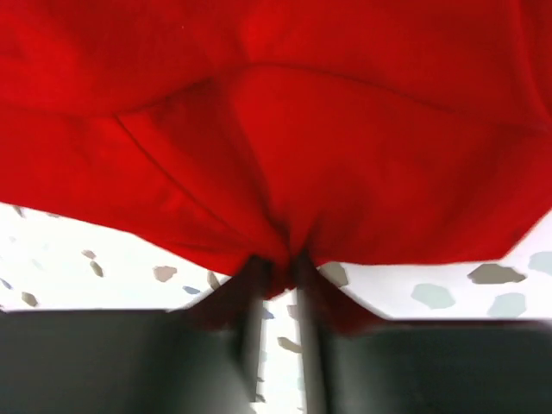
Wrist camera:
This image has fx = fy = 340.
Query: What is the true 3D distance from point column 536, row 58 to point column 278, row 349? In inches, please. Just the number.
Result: 7.5
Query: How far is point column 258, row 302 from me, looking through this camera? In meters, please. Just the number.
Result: 0.093
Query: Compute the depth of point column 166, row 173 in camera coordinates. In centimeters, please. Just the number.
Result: 14.1
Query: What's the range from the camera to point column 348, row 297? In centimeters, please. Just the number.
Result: 9.2
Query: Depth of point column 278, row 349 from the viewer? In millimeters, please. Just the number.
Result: 211
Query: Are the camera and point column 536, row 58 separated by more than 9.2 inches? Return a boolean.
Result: False
